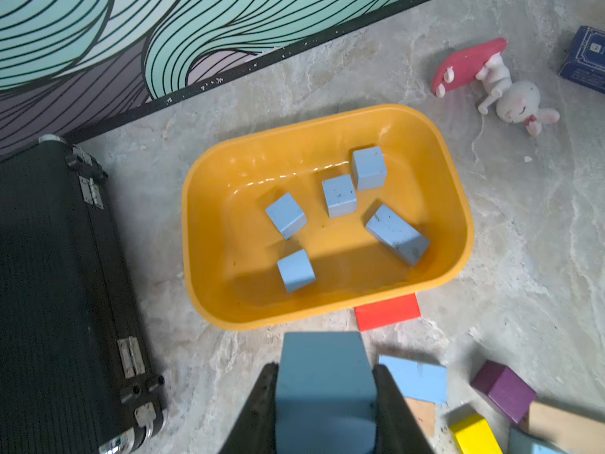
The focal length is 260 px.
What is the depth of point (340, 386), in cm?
7.9
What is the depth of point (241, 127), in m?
0.338
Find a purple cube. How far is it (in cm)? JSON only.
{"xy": [497, 382], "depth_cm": 21.7}
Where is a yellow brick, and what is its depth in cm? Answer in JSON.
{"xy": [473, 435], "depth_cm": 22.1}
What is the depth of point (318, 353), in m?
0.093
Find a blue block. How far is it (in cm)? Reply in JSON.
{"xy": [387, 227], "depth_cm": 27.0}
